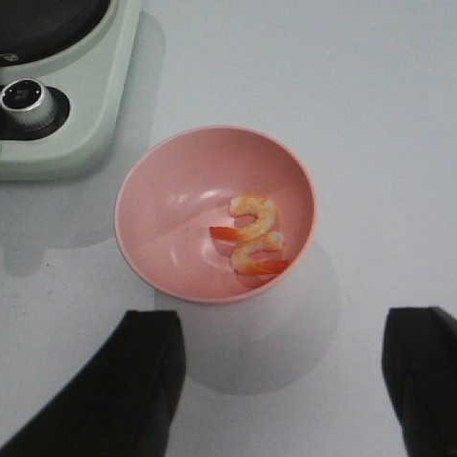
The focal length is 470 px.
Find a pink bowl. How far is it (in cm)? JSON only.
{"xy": [177, 190], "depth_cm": 36.0}
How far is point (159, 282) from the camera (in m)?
0.308
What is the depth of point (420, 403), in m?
0.088
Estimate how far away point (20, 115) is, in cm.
32.9
